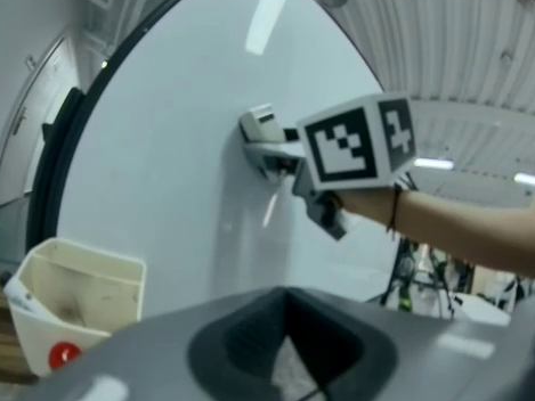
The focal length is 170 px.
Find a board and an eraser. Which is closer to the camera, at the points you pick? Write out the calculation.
Board: at (181, 138), depth ~ 19.4 cm
Eraser: at (259, 128), depth ~ 23.0 cm
Compare the depths: 19.4 < 23.0
Closer: board
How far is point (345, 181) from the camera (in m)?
0.141
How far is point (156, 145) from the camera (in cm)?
17.6
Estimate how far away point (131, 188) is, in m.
0.161
